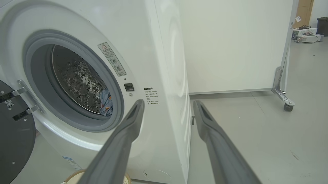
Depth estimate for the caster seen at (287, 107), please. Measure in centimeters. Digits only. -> 69.9
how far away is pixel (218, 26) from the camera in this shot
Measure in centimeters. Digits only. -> 68.6
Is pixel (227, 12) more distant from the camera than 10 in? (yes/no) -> Yes.
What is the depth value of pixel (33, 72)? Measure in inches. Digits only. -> 13.8
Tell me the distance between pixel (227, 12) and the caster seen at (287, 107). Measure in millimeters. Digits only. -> 636
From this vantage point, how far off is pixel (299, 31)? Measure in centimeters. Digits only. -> 177.8
